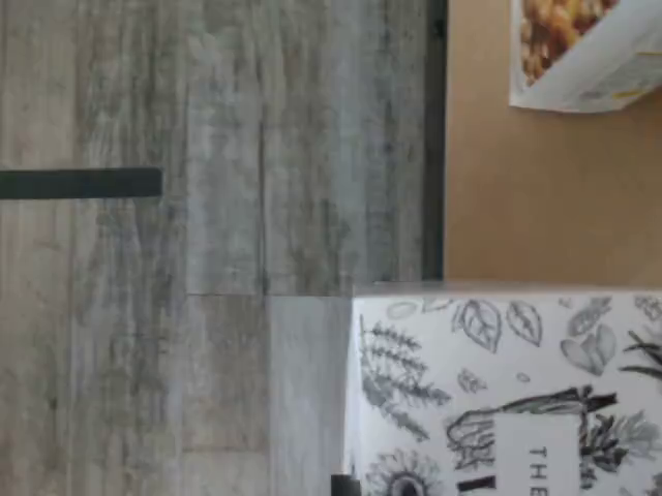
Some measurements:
The spot at (156, 458) closer than 92 centimeters to the lens?
Answer:
yes
Camera distance of the spot at (16, 191)?
Answer:
Around 39.8 centimeters.
distance camera the spot at (2, 80)
Answer:
About 40.1 centimeters from the camera.
Not the pixel distance, the real one: how far is the spot at (156, 458) from the spot at (16, 191)?
Answer:
Around 19.0 centimeters, point to point.
